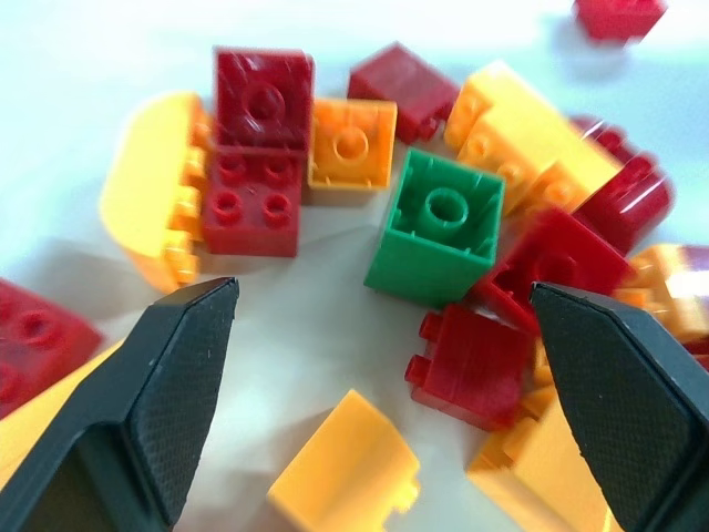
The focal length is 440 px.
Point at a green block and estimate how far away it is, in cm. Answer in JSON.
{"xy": [441, 229], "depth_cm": 12.3}
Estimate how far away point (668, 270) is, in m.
0.129
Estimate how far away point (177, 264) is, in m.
0.120
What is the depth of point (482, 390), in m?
0.121
